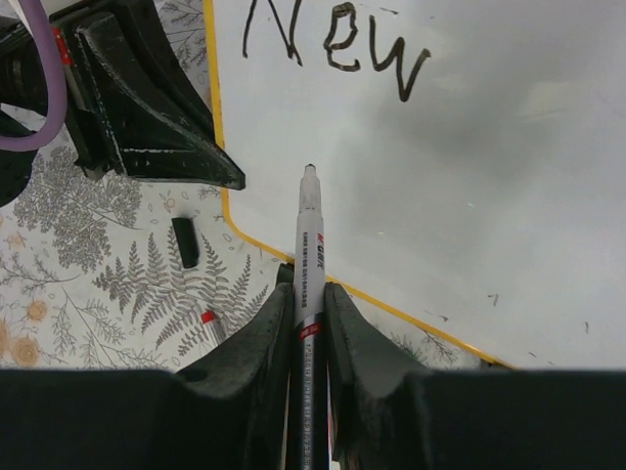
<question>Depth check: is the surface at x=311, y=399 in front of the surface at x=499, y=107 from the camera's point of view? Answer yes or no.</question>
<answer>yes</answer>
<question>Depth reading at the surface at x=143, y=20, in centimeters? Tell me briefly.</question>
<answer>Estimated at 25.8 centimeters.</answer>
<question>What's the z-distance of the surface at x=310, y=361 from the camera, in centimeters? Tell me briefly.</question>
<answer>I'd say 11.5 centimeters.</answer>
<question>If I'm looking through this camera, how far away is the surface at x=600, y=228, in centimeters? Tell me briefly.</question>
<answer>The depth is 18.9 centimeters.</answer>
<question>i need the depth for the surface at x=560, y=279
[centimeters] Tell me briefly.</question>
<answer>About 21.5 centimeters.</answer>
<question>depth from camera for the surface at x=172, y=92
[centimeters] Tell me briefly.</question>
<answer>The surface at x=172, y=92 sits about 27.1 centimeters away.</answer>
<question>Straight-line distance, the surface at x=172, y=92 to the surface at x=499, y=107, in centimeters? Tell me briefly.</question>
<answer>Around 19.0 centimeters, point to point.</answer>
